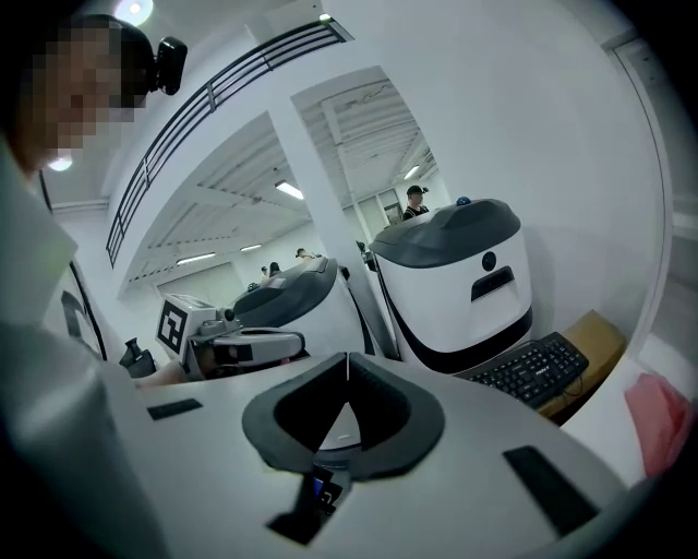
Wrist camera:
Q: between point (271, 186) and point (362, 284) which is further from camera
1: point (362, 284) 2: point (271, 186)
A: 2
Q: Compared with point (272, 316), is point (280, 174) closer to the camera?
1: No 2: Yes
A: 1
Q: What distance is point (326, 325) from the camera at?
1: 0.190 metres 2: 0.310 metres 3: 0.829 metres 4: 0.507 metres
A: 4
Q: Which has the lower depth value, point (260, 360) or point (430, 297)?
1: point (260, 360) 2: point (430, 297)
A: 1
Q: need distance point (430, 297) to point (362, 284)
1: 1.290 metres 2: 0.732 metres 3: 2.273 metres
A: 2
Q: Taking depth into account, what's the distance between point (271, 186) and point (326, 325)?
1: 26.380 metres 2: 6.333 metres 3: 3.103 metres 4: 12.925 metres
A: 3
